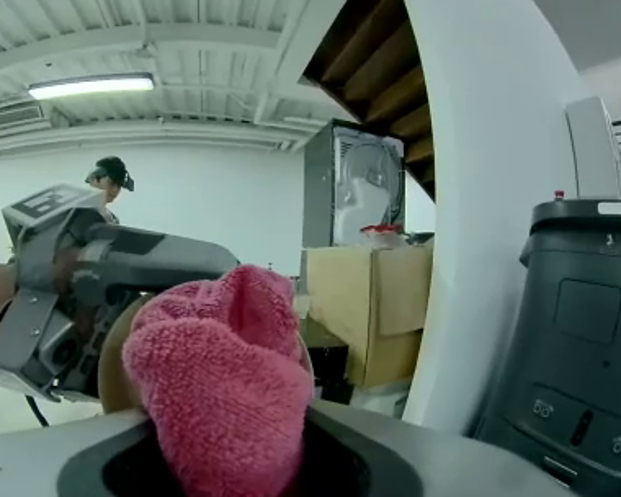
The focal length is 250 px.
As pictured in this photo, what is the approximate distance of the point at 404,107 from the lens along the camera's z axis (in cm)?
202.4

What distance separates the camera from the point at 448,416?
760 mm

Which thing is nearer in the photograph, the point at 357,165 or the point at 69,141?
the point at 357,165

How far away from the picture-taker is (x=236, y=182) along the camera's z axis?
3279 millimetres

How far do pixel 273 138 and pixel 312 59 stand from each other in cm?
124.5

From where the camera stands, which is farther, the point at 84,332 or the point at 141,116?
the point at 141,116

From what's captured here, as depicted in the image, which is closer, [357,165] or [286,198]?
[357,165]

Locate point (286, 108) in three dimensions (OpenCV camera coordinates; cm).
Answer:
(-21.4, -164.1, 274.6)

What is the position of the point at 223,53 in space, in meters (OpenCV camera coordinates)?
(-0.687, -1.828, 1.888)

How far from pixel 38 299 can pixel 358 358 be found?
86.9cm

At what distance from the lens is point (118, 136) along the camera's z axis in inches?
92.88

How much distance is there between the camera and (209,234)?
3.121 meters

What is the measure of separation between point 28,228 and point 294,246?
3.530m

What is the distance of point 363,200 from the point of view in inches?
63.85

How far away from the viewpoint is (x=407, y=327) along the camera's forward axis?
0.769m

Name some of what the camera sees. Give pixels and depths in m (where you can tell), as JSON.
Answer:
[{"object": "bowl", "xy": [111, 357], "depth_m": 0.087}, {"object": "dark bin", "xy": [615, 337]}, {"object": "cloth", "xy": [218, 383]}]

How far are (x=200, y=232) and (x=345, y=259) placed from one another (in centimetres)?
269.1

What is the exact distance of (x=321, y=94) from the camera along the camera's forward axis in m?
2.314
